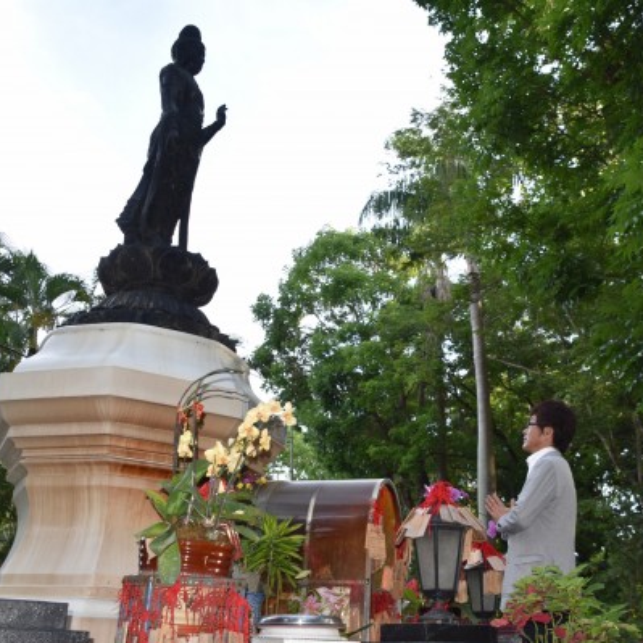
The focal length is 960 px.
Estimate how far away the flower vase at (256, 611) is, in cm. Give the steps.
Endpoints: (247, 591), (255, 632)
Real span ≈ 22.6 cm
Span in the image = √((255 - 247)² + (632 - 591)²) = 42 px
Distance = focal length × real span / span in the image = 960 × 22.6 / 42 = 516.6 cm
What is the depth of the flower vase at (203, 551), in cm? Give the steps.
Endpoints: (179, 551), (236, 551)
Real span ≈ 23.6 cm
Span in the image = 236 - 179 = 57 px
Distance = focal length × real span / span in the image = 960 × 23.6 / 57 = 397.5 cm
